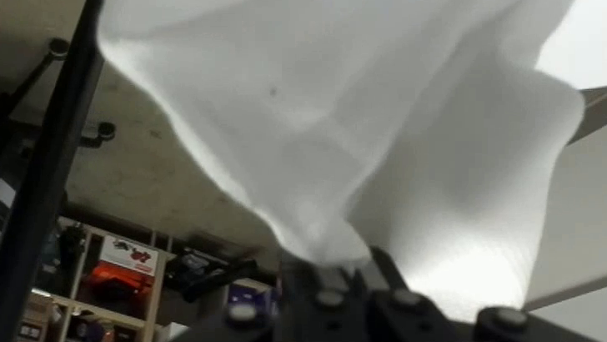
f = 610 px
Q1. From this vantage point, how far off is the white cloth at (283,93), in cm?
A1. approximately 17.6 centimeters

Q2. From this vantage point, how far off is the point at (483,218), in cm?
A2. approximately 17.8 centimeters

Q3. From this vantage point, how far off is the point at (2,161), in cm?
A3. approximately 164.8 centimeters

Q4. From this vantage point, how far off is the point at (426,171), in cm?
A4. approximately 18.4 centimeters

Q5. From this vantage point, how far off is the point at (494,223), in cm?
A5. approximately 17.7 centimeters

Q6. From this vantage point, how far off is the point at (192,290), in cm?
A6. approximately 375.2 centimeters

